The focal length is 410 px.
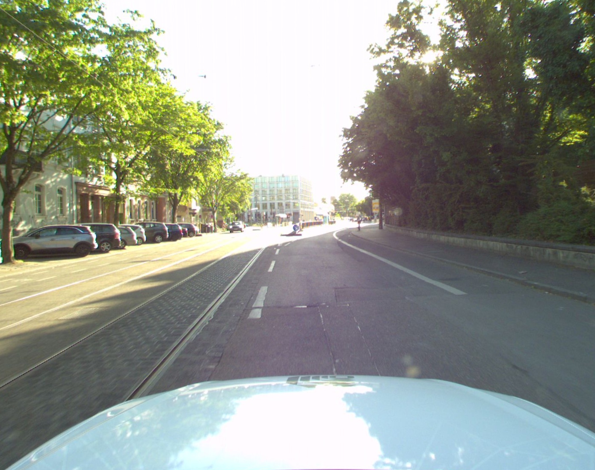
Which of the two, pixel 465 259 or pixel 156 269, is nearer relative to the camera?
pixel 465 259

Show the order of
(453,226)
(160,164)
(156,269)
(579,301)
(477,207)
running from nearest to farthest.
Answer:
(579,301) → (156,269) → (477,207) → (453,226) → (160,164)

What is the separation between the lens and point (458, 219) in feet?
65.3

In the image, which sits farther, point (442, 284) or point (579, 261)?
point (579, 261)

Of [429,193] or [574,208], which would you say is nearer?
[574,208]

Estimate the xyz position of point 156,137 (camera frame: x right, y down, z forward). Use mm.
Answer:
(-10147, -7070, 30390)

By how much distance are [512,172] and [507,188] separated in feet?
2.38

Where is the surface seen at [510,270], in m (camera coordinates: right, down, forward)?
(5.62, 0.91, 10.71)

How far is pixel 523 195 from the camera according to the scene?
50.7 feet

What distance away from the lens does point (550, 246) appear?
11599 mm

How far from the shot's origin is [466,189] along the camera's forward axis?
16.9m

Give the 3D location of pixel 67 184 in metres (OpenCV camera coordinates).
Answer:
(-17.03, -3.77, 31.60)

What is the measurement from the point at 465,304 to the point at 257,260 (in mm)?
10047

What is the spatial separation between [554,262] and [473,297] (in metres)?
5.24

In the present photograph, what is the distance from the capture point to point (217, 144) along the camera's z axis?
41.5 m

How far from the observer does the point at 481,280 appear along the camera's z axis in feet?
32.7

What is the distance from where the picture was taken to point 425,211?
3001 cm

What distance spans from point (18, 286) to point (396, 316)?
1087 centimetres

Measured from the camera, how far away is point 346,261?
14.6 m

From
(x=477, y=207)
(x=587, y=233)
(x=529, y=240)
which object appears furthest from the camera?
(x=477, y=207)

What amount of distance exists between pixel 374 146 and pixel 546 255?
1317 centimetres

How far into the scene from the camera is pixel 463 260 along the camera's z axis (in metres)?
13.4

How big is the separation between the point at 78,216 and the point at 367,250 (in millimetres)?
24437
